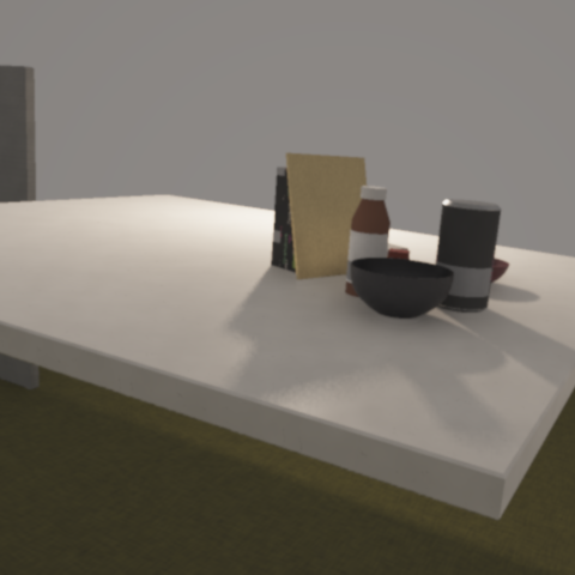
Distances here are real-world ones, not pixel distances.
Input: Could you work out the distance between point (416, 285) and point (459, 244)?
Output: 0.101 m.
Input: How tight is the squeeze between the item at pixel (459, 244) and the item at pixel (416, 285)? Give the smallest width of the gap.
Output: 0.006 m.
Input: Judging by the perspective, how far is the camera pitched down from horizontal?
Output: 13°.
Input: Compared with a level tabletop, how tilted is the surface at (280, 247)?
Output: 90°.
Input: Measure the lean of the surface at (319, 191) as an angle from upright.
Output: 14°.
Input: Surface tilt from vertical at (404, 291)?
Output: 11°.
